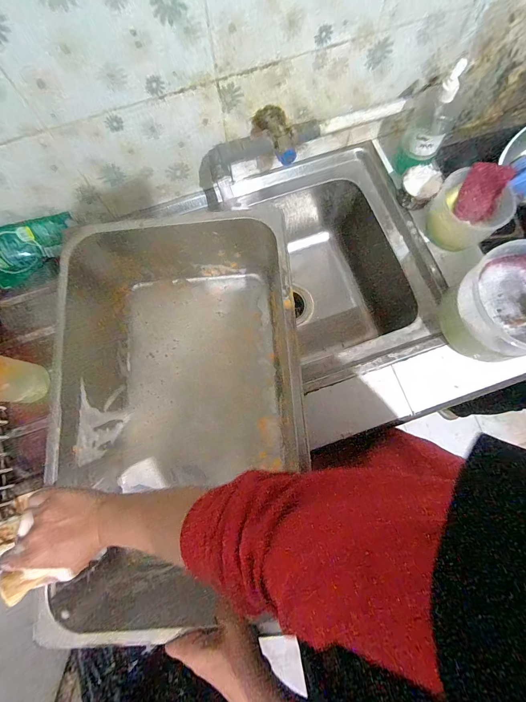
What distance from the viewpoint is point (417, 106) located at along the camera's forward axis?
581 mm

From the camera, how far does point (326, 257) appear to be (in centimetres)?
84.1

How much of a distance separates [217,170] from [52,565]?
0.587 meters

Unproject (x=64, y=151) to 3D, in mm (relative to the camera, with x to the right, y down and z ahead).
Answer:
(-305, -307, 493)

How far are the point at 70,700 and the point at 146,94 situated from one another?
1.309m

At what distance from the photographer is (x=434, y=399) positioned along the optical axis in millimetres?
553

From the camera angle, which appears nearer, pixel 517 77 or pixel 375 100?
pixel 375 100

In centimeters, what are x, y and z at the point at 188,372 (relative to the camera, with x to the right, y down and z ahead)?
(-13.4, 3.8, 57.7)

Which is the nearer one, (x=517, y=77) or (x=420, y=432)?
(x=517, y=77)

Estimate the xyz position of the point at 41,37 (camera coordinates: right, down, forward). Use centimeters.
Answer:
(-25.1, -35.5, 36.4)

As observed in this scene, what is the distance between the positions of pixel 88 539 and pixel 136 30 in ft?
1.997

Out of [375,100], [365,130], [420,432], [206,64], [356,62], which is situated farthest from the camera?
[420,432]

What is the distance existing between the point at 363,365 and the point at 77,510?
1.525 feet

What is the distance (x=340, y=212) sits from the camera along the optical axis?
747 millimetres

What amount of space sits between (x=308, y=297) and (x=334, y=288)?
67 millimetres

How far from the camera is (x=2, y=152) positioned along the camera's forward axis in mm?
466

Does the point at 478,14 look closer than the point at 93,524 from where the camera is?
No

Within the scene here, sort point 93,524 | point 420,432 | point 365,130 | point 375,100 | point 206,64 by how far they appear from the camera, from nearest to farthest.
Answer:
point 93,524 < point 206,64 < point 375,100 < point 365,130 < point 420,432

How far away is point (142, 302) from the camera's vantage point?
605 millimetres

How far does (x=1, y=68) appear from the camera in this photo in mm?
378

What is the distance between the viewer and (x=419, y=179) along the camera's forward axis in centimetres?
60.3

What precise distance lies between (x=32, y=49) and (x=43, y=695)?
1245 millimetres

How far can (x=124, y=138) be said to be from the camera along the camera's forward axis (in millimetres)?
503
